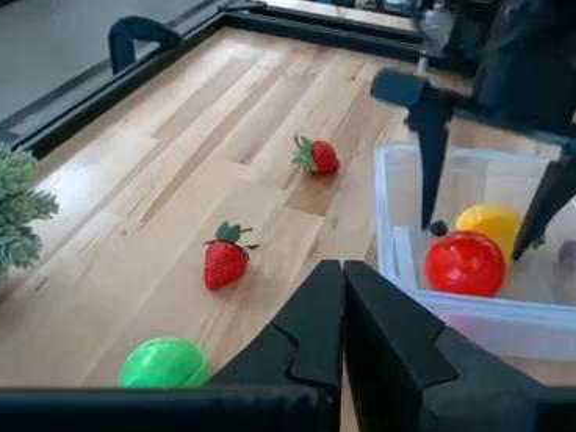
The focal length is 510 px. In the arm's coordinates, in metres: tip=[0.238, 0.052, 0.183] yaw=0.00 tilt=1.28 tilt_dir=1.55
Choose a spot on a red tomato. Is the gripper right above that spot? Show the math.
Red tomato: pixel (465, 263)
Going straight down, the gripper lands: below the picture
Error right in the picture ≈ 0.108 m
Error up in the picture ≈ 0.173 m
Picture right, in the arm's axes = (cos(yaw), sin(yaw)) = (cos(0.00), sin(0.00)) = (1.000, 0.000)
Picture up, in the arm's axes = (-sin(yaw), cos(yaw)) = (0.000, 1.000)
Move = error right × picture right + error up × picture up = 0.108 × (1.000, 0.000) + 0.173 × (0.000, 1.000) = (0.108, 0.173) m
New position = tip + move = (0.238, 0.052) + (0.108, 0.173) = (0.346, 0.225) m
Distance to move = √(0.108² + 0.173²) = 0.204 m
Lined up (within 0.02 m)? 0.204 ≥ 0.02, so no
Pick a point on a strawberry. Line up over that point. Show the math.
Strawberry: pixel (226, 263)
Going straight down, the gripper lands: below the picture
Error right in the picture ≈ -0.056 m
Error up in the picture ≈ 0.188 m
Picture right, in the arm's axes = (cos(yaw), sin(yaw)) = (cos(0.00), sin(0.00)) = (1.000, 0.000)
Picture up, in the arm's axes = (-sin(yaw), cos(yaw)) = (0.000, 1.000)
Move = error right × picture right + error up × picture up = -0.056 × (1.000, 0.000) + 0.188 × (0.000, 1.000) = (-0.056, 0.188) m
New position = tip + move = (0.238, 0.052) + (-0.056, 0.188) = (0.182, 0.240) m
Distance to move = √((-0.056)² + 0.188²) = 0.196 m
Lined up before the move (within 0.02 m)? 0.196 ≥ 0.02, so no
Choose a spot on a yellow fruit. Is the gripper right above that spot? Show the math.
Yellow fruit: pixel (493, 219)
Going straight down, the gripper lands: below the picture
Error right in the picture ≈ 0.142 m
Error up in the picture ≈ 0.220 m
Picture right, in the arm's axes = (cos(yaw), sin(yaw)) = (cos(0.00), sin(0.00)) = (1.000, 0.000)
Picture up, in the arm's axes = (-sin(yaw), cos(yaw)) = (0.000, 1.000)
Move = error right × picture right + error up × picture up = 0.142 × (1.000, 0.000) + 0.220 × (0.000, 1.000) = (0.142, 0.220) m
New position = tip + move = (0.238, 0.052) + (0.142, 0.220) = (0.380, 0.272) m
Distance to move = √(0.142² + 0.220²) = 0.262 m
Lined up (within 0.02 m)? 0.262 ≥ 0.02, so no
